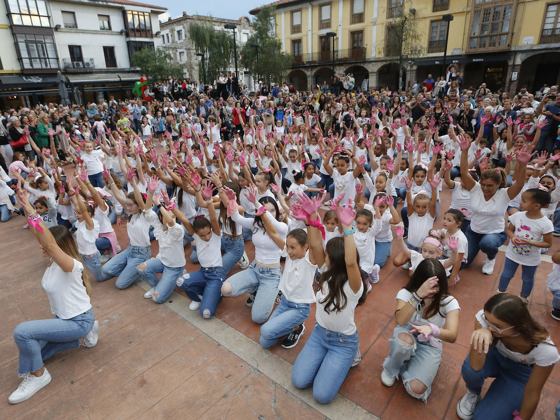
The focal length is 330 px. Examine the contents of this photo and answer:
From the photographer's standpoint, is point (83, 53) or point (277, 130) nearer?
point (277, 130)

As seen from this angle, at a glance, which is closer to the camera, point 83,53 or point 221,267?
point 221,267

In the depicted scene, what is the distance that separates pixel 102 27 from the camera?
3178cm

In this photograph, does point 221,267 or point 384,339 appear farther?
point 221,267

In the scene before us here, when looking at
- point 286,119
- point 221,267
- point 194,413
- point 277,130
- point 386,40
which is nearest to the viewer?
point 194,413

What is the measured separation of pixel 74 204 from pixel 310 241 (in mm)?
3581

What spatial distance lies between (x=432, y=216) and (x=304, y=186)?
2.05 m

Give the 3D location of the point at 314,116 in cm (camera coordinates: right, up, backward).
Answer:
(138, 376, -1352)

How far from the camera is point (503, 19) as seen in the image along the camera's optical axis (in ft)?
77.9

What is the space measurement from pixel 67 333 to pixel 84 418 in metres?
0.76

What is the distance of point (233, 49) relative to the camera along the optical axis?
3375cm

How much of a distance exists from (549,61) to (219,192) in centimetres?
2996

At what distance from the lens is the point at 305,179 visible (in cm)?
646

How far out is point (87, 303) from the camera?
10.4 feet

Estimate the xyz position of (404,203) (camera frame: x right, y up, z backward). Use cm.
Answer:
(245, 12, -672)

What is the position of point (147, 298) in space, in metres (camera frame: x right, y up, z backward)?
(-1.74, -1.16, -4.28)

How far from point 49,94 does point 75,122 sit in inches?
740

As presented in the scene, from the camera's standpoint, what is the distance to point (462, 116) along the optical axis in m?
10.5

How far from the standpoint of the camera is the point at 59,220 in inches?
246

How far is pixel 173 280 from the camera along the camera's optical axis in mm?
4198

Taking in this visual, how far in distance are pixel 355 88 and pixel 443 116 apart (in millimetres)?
25349

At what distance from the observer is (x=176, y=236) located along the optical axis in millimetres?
4019

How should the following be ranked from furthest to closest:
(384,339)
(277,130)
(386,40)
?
(386,40) → (277,130) → (384,339)
